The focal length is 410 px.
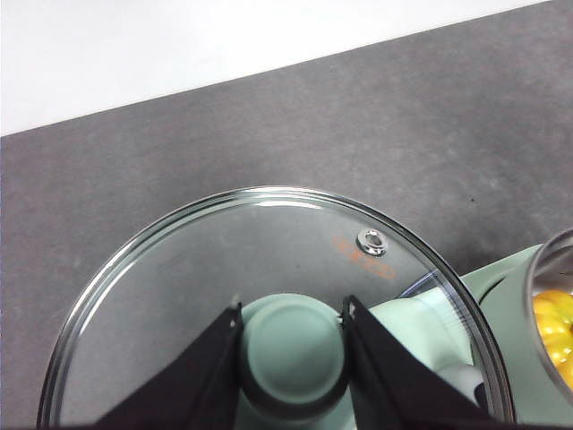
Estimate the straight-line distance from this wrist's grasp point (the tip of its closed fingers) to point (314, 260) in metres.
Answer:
0.044

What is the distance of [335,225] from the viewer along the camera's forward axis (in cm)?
16.9

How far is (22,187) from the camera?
1.476ft

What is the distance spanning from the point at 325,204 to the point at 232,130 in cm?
36.4

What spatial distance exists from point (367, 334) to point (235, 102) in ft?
1.584

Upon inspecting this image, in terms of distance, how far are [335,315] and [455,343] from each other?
6.1cm

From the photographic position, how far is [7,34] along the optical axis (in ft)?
1.291

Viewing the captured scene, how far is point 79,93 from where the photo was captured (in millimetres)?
480

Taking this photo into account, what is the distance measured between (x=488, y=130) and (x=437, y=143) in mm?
77

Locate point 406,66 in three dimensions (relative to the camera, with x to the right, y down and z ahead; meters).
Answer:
(0.163, -0.215, 0.590)

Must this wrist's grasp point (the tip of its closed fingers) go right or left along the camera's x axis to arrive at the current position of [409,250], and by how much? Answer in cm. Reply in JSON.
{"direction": "right", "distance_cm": 4.6}

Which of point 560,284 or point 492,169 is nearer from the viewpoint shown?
point 560,284

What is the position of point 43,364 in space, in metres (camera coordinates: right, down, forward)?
(-0.220, 0.131, 0.359)

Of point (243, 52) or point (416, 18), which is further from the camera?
point (416, 18)

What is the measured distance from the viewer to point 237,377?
4.25 inches

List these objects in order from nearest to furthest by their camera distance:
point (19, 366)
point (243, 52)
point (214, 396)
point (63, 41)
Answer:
1. point (214, 396)
2. point (19, 366)
3. point (63, 41)
4. point (243, 52)

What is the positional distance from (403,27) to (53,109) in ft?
1.631

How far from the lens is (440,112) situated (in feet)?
1.792

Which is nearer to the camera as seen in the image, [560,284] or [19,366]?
[560,284]

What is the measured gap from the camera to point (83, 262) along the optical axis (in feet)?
1.342

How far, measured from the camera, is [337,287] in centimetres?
16.1

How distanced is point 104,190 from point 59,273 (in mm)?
102

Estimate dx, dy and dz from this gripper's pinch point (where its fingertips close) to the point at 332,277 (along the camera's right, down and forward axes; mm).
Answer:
(15, -5, 39)

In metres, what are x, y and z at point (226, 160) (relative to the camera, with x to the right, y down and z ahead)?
(-0.080, -0.065, 0.485)

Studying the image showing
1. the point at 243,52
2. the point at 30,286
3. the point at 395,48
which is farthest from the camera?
the point at 395,48

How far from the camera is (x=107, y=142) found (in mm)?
489

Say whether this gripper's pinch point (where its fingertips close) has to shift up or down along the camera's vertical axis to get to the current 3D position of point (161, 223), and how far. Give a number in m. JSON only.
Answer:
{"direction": "up", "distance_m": 0.026}
